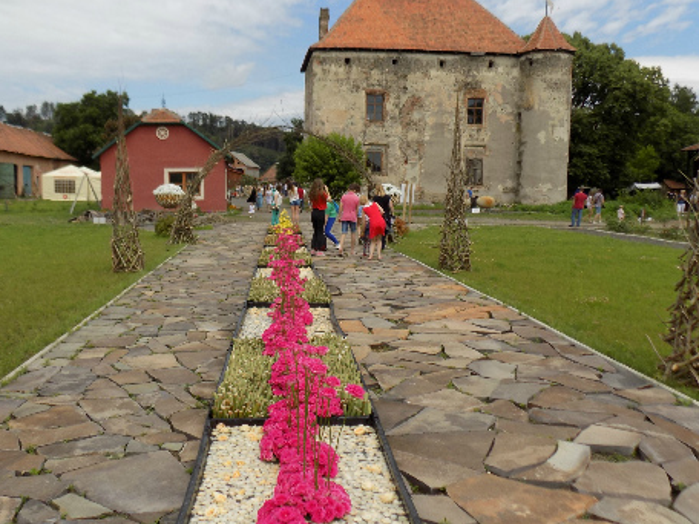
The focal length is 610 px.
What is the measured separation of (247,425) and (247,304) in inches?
149

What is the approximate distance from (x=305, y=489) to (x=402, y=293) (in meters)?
6.39

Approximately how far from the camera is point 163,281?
10.2 metres

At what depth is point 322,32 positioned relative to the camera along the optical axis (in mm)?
37980

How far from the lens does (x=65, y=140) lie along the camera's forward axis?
152 feet

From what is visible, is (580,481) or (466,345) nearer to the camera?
(580,481)

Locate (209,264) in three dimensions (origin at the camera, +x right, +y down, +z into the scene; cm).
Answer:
(-292, 5, 1254)

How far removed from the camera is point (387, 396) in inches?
190

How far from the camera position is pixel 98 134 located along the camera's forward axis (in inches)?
1821

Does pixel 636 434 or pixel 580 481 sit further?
pixel 636 434

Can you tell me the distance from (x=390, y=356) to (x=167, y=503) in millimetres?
3097

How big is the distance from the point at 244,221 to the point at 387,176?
11753 mm

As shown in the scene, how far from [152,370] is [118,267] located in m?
6.42

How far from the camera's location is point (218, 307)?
8159mm

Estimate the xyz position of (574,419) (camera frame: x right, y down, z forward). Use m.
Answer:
(1.58, 1.11, 4.38)

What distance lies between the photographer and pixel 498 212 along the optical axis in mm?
34016

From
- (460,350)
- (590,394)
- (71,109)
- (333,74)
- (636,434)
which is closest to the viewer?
(636,434)

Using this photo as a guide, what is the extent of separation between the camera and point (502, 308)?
8.05m

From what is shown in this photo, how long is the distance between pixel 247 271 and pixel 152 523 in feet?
28.5

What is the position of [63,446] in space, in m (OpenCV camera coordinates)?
(-1.82, 1.17, 3.76)

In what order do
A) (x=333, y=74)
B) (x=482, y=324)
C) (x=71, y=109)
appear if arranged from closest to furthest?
(x=482, y=324), (x=333, y=74), (x=71, y=109)

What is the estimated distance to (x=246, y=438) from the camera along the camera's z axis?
3.85 meters

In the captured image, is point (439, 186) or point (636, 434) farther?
point (439, 186)
